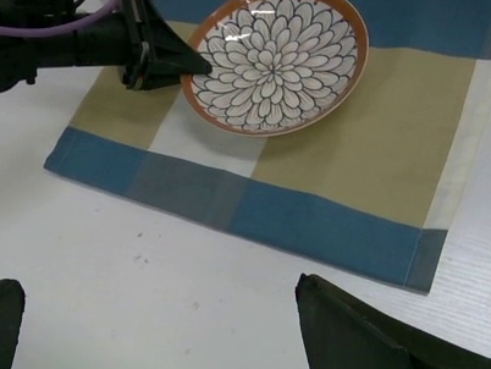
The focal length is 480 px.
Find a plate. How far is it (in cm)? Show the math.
Location: (286, 47)
Edge pixels: (186, 93), (364, 26)
Span in the image = √((364 − 186)² + (93 − 26)²) = 190 px
Physical span ≈ 20.5 cm
Distance = focal length × physical span / span in the image = 480 × 20.5 / 190 = 51.8 cm
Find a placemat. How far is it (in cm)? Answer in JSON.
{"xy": [357, 191], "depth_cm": 47.5}
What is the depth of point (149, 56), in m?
0.519
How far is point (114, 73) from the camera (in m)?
0.653
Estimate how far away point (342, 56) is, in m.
0.521
